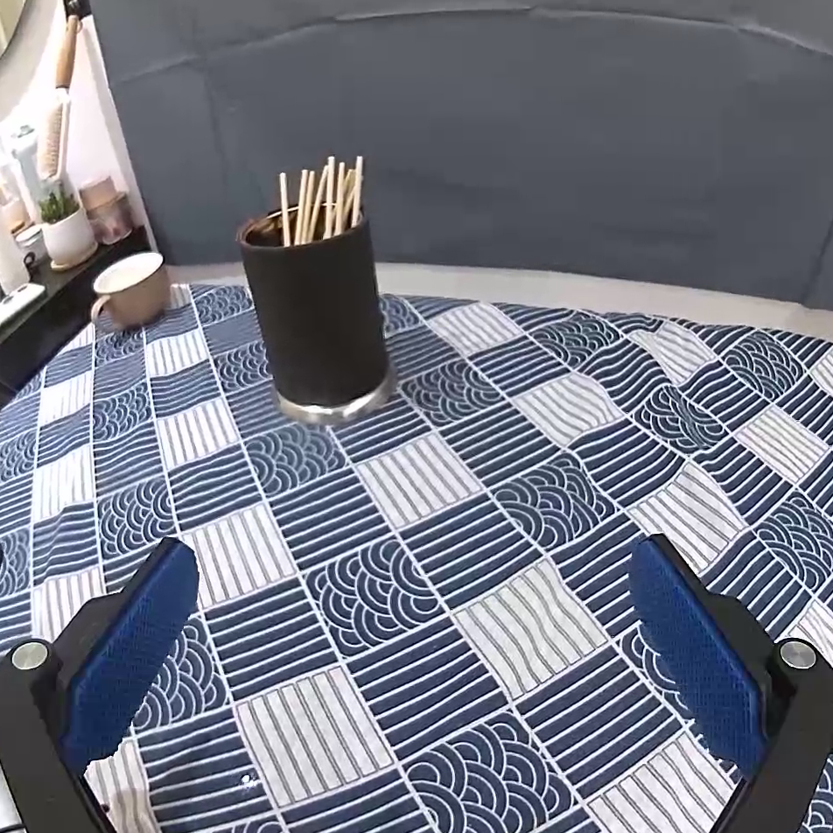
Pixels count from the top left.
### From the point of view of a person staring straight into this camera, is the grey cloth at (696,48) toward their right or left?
left

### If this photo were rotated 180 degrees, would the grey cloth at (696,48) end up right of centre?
no

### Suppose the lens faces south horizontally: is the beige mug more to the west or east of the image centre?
east

